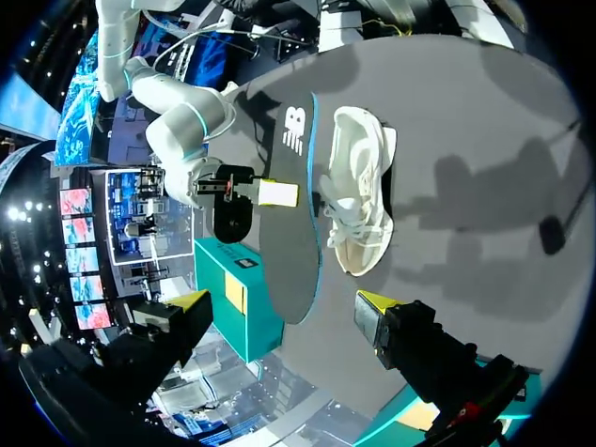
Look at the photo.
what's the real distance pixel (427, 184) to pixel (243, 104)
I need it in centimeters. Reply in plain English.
From pixel (427, 184) to pixel (243, 104) it is 65.7 cm.
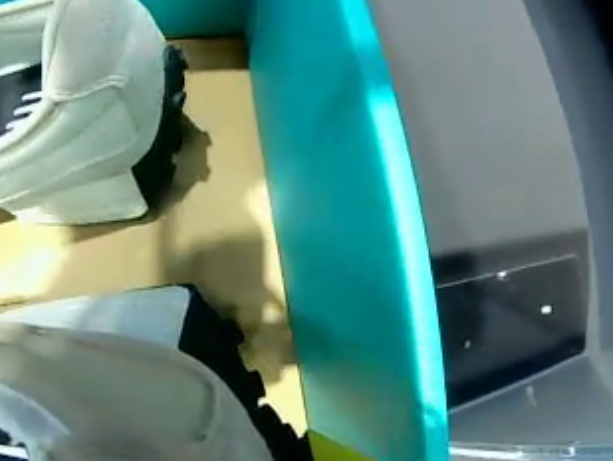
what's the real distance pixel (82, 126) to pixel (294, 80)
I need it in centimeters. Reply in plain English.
From pixel (82, 126) to pixel (294, 80) it is 8.4 cm.
